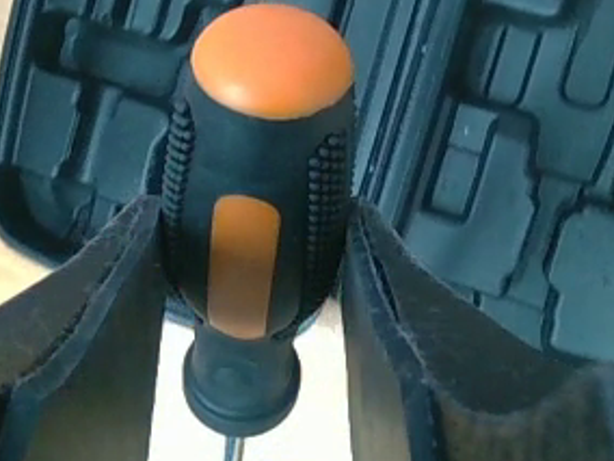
Query: Which is the far one, the spot at column 102, row 76 or the spot at column 245, row 401? Reply in plain English.
Result: the spot at column 102, row 76
Query: Quick one: depth of the spot at column 589, row 20? Reply in plain English.
Result: The camera is 28 cm from the spot at column 589, row 20.
Query: How much farther from the camera is the spot at column 403, row 78 than the spot at column 27, row 401? Reply in plain English.
Result: Roughly 21 cm farther from the camera.
Query: What's the distance between the spot at column 223, row 98 and the spot at column 27, row 401? Reply in plain English.
Result: I'd say 5 cm.
Query: The spot at column 223, row 98 and the spot at column 416, row 360: which one is nearer to the camera? Reply in plain English.
Result: That would be the spot at column 416, row 360.
Query: Please compute the straight-line distance between the spot at column 416, row 360 and the spot at column 589, row 20. Reply in plain English.
Result: The distance is about 23 cm.
